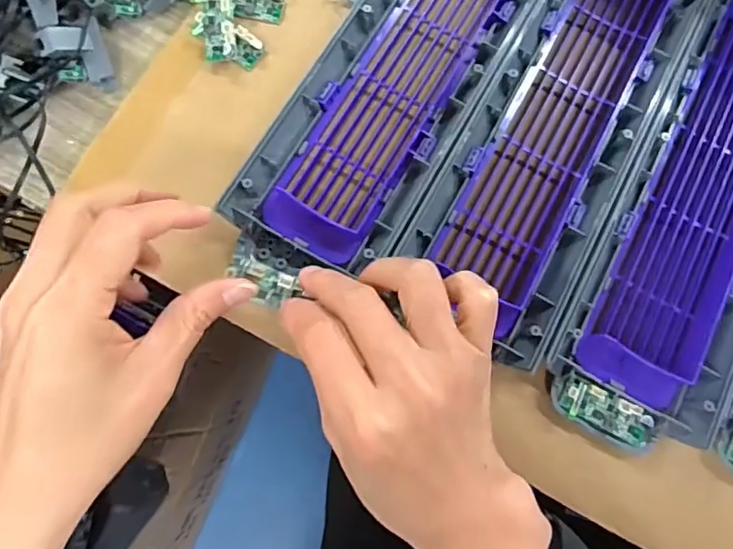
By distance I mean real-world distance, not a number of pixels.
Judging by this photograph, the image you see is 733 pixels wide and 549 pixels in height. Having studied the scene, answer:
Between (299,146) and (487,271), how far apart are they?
119 mm

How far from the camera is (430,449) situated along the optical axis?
21.4 centimetres

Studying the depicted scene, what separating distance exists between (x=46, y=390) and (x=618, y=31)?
33.7 centimetres

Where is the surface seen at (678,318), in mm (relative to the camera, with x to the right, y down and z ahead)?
(164, 23, 292)

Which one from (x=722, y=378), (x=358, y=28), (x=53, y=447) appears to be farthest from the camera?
(x=358, y=28)

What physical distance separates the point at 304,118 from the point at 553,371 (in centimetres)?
18.3

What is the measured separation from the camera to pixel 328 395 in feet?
0.699

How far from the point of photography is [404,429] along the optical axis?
0.205 metres

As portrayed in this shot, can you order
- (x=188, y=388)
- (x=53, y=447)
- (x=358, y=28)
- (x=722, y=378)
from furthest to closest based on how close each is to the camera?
(x=188, y=388), (x=358, y=28), (x=722, y=378), (x=53, y=447)

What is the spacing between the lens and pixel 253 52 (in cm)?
31.5

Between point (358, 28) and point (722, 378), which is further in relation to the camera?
point (358, 28)

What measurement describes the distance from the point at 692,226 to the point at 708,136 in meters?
0.055

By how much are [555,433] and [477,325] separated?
0.100m

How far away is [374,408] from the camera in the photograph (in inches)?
8.10

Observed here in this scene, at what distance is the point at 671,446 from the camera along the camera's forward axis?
0.293 meters

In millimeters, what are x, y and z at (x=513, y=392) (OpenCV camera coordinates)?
(75, 59, 291)

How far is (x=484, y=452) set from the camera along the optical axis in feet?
0.793

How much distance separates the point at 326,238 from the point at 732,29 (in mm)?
277

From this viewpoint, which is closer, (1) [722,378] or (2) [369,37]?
(1) [722,378]

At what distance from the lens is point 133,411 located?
221 millimetres

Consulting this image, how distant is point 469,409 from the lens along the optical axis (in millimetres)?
229

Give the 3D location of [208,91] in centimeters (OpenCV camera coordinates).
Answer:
(-9.0, -10.5, 31.4)

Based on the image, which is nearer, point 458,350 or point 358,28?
point 458,350
